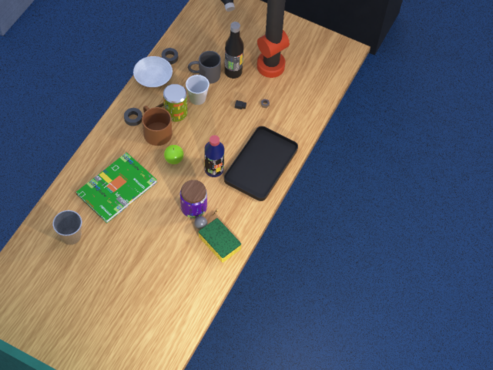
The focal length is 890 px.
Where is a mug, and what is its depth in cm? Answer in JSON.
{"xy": [208, 66], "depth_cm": 296.8}
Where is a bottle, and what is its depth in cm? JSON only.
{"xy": [233, 52], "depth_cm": 283.6}
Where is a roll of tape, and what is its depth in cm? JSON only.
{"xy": [132, 112], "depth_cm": 285.1}
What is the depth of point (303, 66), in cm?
298.9
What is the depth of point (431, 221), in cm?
356.3
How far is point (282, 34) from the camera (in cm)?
282.5
